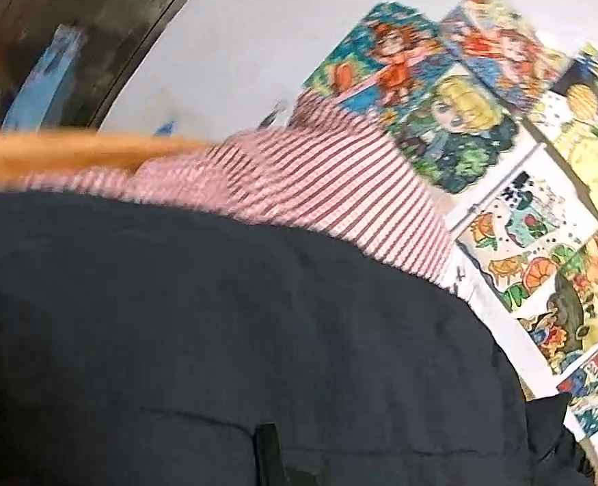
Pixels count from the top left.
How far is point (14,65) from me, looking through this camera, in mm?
around 1234 mm
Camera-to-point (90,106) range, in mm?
around 1194 mm
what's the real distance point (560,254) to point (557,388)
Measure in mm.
around 377 mm
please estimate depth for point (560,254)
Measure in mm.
around 965 mm
